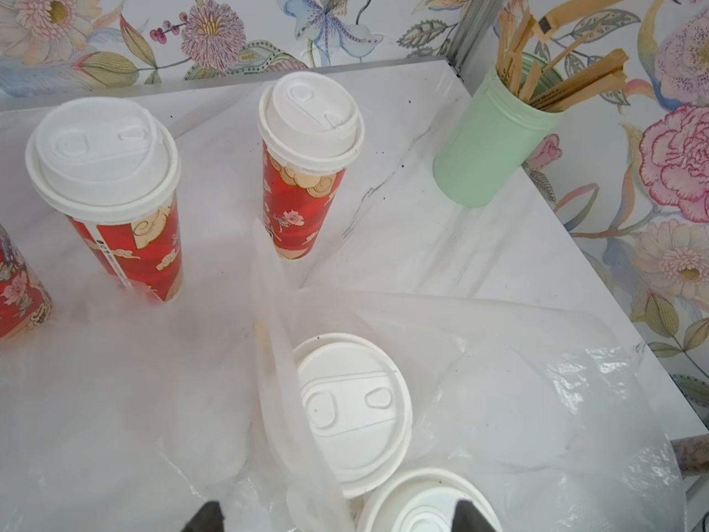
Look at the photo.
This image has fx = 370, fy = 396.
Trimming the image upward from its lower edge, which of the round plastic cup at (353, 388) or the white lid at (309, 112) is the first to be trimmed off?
the round plastic cup
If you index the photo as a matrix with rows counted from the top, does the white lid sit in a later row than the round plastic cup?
no
